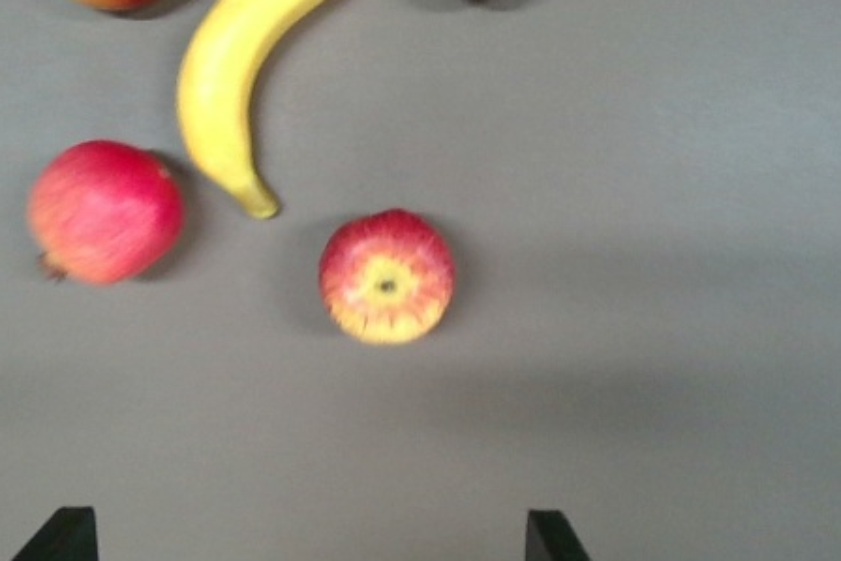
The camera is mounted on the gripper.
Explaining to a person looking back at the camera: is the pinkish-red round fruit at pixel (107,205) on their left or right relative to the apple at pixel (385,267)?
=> Right.
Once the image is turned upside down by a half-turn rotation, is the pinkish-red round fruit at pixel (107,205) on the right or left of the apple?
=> Right.
